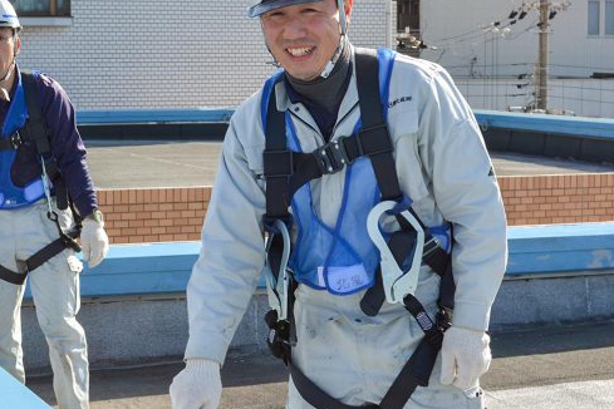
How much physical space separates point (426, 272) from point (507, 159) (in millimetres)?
16112

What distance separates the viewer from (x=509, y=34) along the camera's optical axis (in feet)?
163

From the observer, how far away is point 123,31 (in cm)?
2758

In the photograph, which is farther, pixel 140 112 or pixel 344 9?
pixel 140 112

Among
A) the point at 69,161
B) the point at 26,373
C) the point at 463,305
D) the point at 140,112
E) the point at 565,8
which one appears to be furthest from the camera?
the point at 565,8

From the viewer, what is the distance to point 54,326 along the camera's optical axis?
6.96 meters

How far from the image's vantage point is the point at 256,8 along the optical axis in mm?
3999

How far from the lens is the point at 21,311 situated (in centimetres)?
859

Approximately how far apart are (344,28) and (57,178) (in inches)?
127

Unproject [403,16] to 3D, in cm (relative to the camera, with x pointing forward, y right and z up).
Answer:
(5250, 359, 696)

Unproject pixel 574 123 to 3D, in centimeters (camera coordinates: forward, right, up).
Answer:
(1968, 372, 113)

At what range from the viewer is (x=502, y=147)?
21.2 meters

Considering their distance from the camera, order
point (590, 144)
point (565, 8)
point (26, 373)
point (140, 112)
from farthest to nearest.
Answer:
point (565, 8) > point (140, 112) > point (590, 144) > point (26, 373)

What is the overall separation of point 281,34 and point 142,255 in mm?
4632

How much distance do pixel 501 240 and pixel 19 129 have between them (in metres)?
3.61

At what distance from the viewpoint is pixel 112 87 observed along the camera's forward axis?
27606mm

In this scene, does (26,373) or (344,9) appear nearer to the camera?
(344,9)

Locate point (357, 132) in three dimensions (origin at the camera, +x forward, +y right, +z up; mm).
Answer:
(3936, 139, 201)

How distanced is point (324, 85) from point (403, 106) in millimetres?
250

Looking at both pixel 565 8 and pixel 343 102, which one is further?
pixel 565 8

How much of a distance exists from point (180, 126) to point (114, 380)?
17.1m

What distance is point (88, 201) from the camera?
22.9 feet

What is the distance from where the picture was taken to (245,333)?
8.60m
